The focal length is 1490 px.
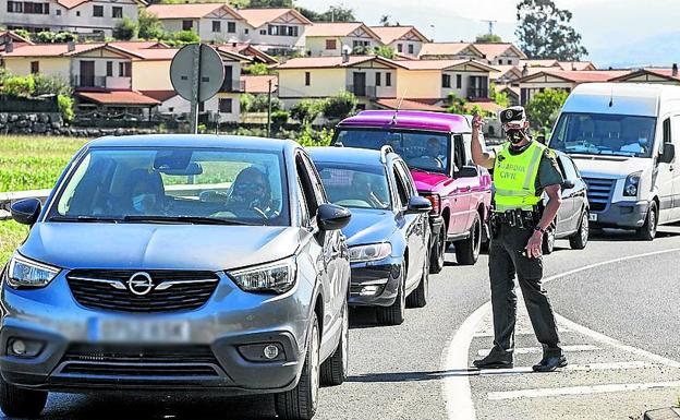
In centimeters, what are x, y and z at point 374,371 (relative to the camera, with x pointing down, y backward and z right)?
(116, -1069, 25)

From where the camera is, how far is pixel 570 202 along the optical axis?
2441 cm

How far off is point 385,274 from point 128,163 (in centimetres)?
435

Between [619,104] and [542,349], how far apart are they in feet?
56.4

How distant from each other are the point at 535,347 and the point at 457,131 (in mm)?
8349

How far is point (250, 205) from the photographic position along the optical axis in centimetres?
895

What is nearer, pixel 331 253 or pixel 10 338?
pixel 10 338

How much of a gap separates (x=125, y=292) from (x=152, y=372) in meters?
0.44

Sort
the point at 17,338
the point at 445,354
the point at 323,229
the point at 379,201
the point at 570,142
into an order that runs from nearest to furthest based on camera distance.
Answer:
the point at 17,338 → the point at 323,229 → the point at 445,354 → the point at 379,201 → the point at 570,142

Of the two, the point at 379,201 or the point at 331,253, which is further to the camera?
the point at 379,201

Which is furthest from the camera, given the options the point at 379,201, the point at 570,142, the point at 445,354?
the point at 570,142

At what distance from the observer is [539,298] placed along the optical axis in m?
10.9

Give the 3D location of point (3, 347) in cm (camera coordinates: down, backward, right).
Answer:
(72, -782, -177)

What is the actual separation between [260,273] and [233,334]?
0.39 meters

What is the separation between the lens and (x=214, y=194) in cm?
912

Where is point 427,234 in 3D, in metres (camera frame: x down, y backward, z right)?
(0.25, -15.70, 0.93)

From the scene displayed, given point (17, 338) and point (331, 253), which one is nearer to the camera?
point (17, 338)

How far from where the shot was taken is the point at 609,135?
28.4 metres

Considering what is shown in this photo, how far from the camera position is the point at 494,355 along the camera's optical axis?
10.9 m

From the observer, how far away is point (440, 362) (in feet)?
36.7

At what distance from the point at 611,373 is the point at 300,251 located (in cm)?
337

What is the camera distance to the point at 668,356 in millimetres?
11773

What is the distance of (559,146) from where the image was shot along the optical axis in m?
28.7
